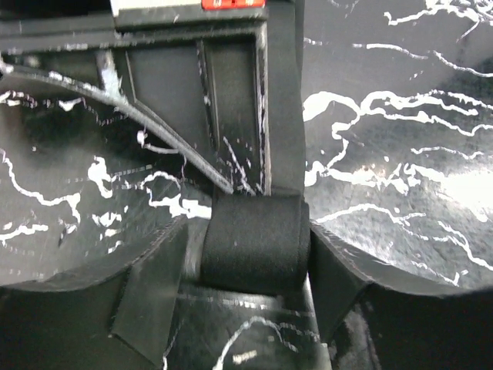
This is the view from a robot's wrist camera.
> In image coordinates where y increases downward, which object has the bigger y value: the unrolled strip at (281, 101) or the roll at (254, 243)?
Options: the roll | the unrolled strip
the roll
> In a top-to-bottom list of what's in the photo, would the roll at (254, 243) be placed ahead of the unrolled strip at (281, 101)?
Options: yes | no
no
